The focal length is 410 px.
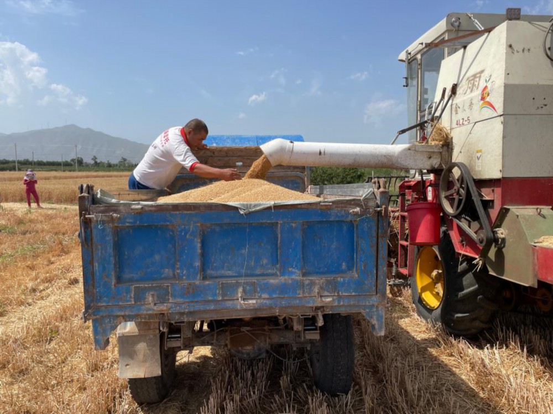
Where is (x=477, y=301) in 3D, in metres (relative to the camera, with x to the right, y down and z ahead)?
(1.75, 0.83, 3.61)

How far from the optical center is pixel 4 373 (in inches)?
134

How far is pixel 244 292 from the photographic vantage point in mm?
2416

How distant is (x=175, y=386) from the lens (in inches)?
129

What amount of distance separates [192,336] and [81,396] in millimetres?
1054

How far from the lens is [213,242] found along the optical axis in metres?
2.41

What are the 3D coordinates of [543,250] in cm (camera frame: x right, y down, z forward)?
(161, 27, 250)

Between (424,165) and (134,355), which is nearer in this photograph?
(134,355)

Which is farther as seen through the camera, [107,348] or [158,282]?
[107,348]

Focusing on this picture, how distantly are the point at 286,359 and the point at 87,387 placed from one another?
1530 mm

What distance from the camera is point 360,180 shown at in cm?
1802

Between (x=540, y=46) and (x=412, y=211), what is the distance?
1.68 m

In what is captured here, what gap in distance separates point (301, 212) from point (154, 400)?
1.75m

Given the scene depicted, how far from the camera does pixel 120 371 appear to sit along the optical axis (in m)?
2.53

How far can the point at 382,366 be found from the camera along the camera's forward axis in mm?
3314

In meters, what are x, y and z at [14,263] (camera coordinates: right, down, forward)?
(-4.52, 0.98, 7.16)

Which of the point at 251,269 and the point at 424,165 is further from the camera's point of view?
the point at 424,165

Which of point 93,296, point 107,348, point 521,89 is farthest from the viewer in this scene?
point 107,348

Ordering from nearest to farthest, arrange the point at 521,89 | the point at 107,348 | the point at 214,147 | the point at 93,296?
1. the point at 93,296
2. the point at 521,89
3. the point at 107,348
4. the point at 214,147

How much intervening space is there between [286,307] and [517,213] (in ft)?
5.60

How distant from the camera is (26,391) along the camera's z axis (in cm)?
306

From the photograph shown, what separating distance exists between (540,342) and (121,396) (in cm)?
343

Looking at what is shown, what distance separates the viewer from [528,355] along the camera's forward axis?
3516 millimetres
